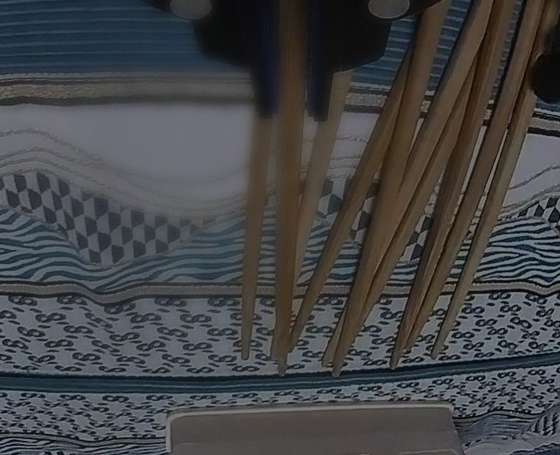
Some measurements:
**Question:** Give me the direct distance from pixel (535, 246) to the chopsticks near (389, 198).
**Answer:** 101 mm

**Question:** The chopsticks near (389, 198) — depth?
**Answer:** 213 mm

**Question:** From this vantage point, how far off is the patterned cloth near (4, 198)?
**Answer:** 193 mm

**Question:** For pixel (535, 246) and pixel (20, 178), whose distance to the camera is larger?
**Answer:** Pixel (535, 246)

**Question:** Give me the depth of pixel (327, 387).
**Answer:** 288 mm

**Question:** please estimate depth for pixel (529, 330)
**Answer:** 291 mm

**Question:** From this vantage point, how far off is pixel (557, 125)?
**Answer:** 205 mm

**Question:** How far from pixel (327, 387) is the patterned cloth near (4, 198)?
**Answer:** 201 mm

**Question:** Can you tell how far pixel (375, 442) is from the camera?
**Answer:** 292 mm

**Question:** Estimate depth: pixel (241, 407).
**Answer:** 295 mm

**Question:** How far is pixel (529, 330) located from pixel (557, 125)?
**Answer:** 144 mm

